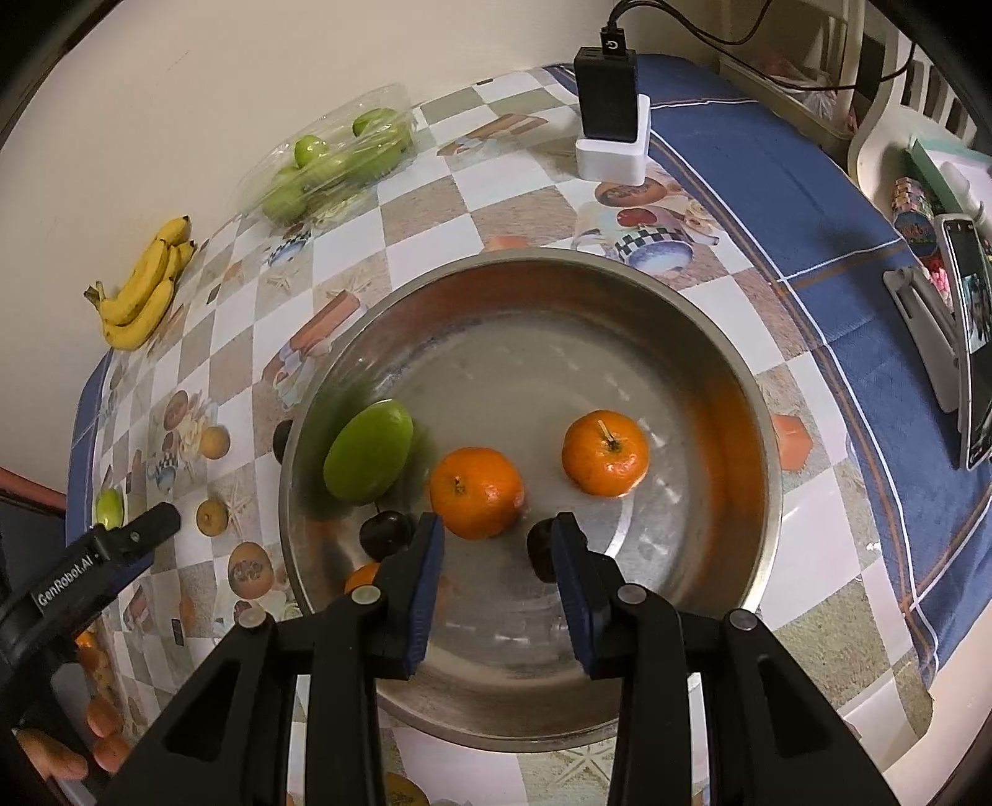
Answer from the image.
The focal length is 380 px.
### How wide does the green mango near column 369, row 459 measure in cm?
Around 3.8 cm across.

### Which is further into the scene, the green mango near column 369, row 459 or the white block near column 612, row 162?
It would be the white block.

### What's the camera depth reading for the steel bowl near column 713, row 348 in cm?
It's about 14.3 cm away.

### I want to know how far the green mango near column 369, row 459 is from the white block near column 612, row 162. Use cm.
Straight line: 24.3 cm.

